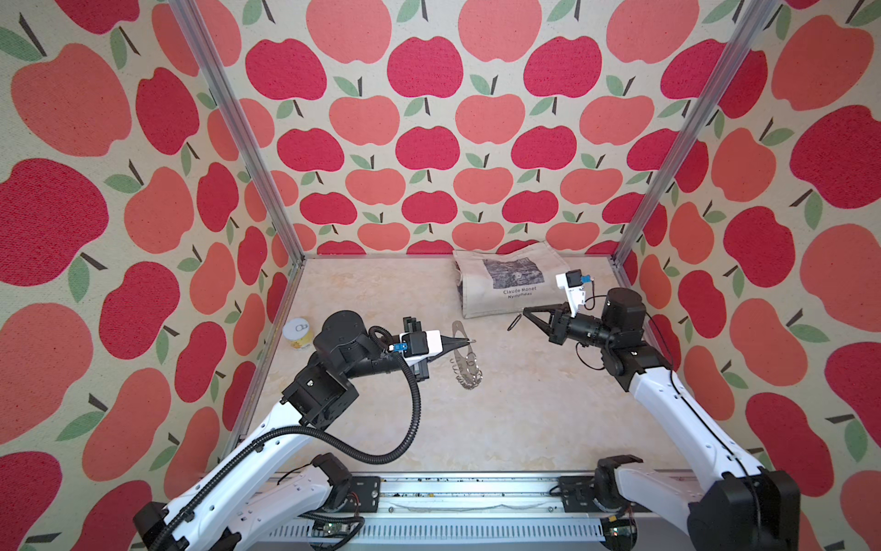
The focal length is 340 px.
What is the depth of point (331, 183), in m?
1.06
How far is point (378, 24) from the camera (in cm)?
76.9
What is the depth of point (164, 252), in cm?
67.4
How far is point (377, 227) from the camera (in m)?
1.19
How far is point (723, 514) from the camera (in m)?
0.39
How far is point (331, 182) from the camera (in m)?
1.06
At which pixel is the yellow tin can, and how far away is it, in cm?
(298, 331), 97.2 cm
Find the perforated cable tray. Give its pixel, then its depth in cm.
(485, 529), 71.4 cm
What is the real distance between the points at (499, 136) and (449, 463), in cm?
87.5
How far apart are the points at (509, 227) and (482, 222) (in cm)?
9.6
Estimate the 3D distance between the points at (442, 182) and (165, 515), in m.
0.96
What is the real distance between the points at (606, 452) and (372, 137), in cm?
102.7
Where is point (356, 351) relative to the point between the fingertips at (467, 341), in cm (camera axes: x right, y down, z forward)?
-16.2, 0.0, -8.5
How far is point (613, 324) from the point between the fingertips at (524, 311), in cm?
18.4
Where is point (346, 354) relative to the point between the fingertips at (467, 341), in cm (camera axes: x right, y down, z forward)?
-17.6, 0.5, -8.6
